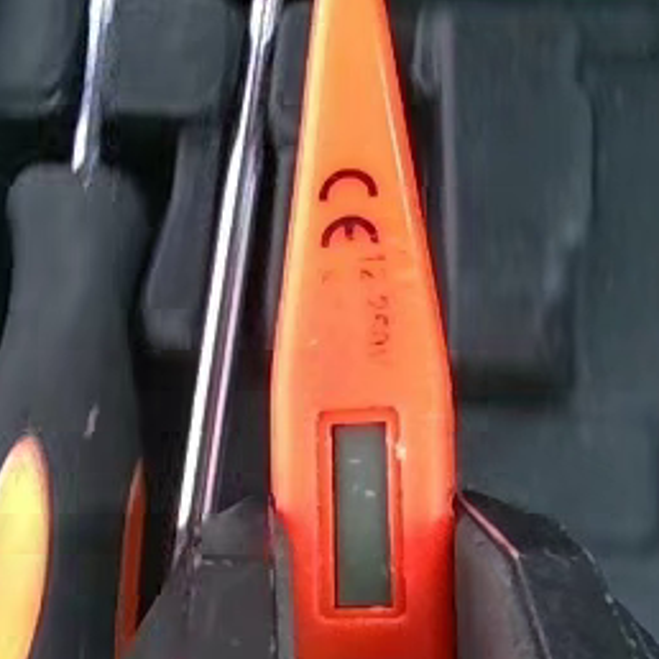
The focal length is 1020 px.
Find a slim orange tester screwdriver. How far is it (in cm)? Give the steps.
Location: (343, 501)
Opposite edges: (273, 446), (454, 440)
Span in the image = √((454 − 273)² + (446 − 440)²) = 181 px
Real span ≈ 1.7 cm
Depth = focal length × real span ÷ span in the image = 1020 × 1.7 ÷ 181 = 9.6 cm
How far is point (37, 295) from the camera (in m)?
0.13
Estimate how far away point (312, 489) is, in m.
0.10
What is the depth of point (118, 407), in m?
0.12
